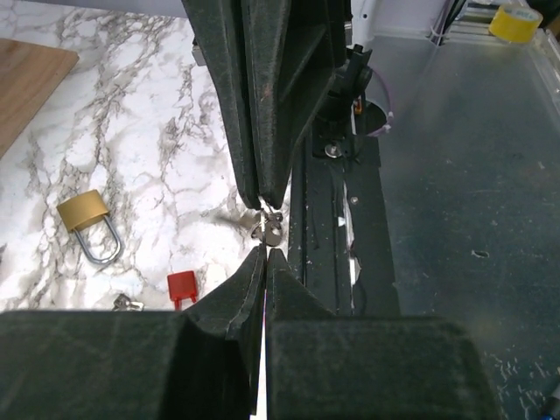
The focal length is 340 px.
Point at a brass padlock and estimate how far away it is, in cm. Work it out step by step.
Pixel: (84, 210)
Edges: (77, 237), (109, 220)
Apparent size = √((109 − 77)² + (237 − 220)²) = 36 px
Actual size ≈ 4.6 cm
Depth = focal length × actual size / apparent size = 340 × 4.6 / 36 = 43.4 cm
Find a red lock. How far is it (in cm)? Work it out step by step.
Pixel: (181, 283)
Edges: (169, 293), (196, 288)
Apparent size = √((196 − 169)² + (293 − 288)²) = 27 px
Actual size ≈ 3.3 cm
Depth = focal length × actual size / apparent size = 340 × 3.3 / 27 = 41.6 cm
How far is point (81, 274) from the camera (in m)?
0.438
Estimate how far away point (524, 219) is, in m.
0.536
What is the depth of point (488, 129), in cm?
63.3
